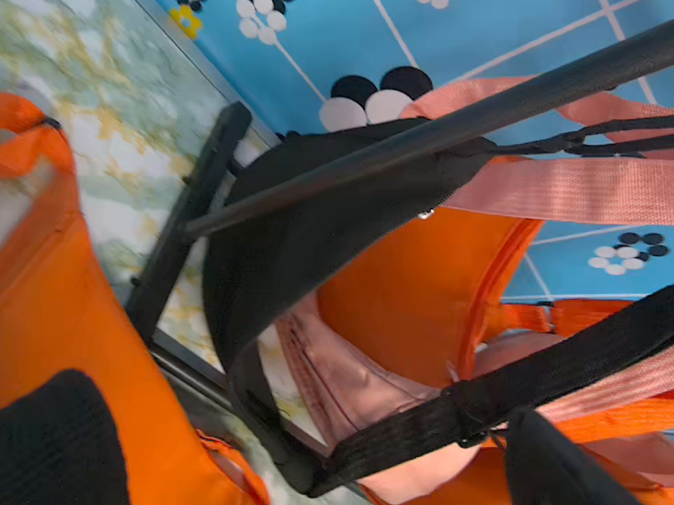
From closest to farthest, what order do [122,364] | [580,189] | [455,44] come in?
1. [580,189]
2. [122,364]
3. [455,44]

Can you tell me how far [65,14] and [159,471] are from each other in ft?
1.162

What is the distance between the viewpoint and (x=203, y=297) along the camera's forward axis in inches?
16.94

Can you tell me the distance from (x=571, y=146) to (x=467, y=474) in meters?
0.223

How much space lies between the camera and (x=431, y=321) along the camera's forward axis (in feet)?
1.620

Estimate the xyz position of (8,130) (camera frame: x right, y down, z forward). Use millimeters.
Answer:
(-236, -81, 303)

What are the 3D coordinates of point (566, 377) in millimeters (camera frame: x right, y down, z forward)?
(112, 55, 273)

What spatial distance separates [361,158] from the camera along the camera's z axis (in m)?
0.279

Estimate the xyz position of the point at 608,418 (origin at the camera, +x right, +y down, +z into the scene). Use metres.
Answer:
(0.160, 0.089, 0.338)

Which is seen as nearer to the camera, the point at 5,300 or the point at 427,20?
the point at 5,300

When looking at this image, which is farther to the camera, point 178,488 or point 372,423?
point 178,488

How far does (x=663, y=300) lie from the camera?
10.00 inches

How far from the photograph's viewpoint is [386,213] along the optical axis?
1.044 ft

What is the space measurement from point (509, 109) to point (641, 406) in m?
0.196

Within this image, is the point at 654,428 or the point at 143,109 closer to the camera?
the point at 654,428

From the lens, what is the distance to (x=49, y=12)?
34.5cm

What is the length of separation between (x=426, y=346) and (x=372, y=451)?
162mm

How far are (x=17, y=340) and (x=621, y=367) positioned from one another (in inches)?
12.89

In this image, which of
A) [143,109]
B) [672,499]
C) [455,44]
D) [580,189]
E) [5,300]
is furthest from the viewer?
[455,44]

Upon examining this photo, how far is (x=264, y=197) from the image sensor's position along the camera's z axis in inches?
13.23

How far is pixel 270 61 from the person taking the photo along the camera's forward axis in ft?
1.640

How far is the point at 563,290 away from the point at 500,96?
0.541 meters

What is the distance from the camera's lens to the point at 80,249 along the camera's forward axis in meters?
0.322
